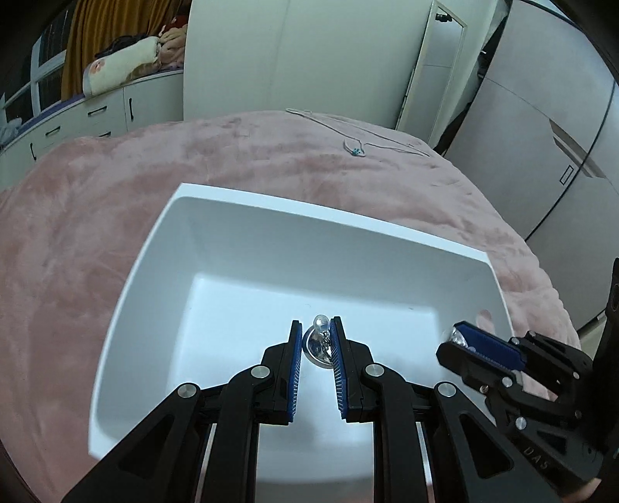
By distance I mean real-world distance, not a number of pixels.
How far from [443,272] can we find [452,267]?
1.0 cm

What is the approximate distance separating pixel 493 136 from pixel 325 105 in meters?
1.17

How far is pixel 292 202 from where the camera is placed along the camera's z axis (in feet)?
0.54

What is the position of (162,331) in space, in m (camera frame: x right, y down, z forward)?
(-0.111, 0.047, 0.147)

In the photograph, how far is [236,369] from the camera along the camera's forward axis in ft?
0.59

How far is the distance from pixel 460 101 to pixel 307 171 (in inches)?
69.36

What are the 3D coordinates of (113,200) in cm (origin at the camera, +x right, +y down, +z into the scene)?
(-26.3, -8.8, 22.4)

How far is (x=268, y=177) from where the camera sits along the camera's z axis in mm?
320

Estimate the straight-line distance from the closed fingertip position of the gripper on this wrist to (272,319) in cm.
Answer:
9.1

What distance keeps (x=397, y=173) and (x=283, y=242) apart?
1.111 ft

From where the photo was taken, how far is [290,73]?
80.4 centimetres

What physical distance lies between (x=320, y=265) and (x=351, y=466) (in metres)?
0.18

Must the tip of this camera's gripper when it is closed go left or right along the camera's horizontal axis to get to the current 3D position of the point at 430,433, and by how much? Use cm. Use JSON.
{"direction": "right", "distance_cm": 3.9}

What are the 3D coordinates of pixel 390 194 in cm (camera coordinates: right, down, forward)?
(12.8, -11.9, 35.9)

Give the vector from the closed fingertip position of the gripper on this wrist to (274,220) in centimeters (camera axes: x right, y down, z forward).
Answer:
(-2.6, -6.7, 3.2)

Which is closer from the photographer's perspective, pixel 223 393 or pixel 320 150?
pixel 223 393

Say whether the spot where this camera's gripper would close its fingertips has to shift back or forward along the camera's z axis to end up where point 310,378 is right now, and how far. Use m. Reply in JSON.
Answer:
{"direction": "forward", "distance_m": 0.060}

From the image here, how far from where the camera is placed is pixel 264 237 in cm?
17.7

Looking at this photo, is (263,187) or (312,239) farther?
(263,187)

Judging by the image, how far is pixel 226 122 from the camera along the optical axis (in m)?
0.43

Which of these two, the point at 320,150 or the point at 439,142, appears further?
the point at 439,142

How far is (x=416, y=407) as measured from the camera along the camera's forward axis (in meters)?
0.06

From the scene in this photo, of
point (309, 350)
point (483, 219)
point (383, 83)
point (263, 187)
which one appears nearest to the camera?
point (309, 350)

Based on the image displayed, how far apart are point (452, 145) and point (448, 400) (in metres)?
1.98

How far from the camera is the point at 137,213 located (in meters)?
0.23

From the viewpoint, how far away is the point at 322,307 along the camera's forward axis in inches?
9.17

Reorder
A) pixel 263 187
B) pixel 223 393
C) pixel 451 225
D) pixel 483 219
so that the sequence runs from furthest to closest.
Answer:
pixel 483 219 > pixel 451 225 > pixel 263 187 > pixel 223 393
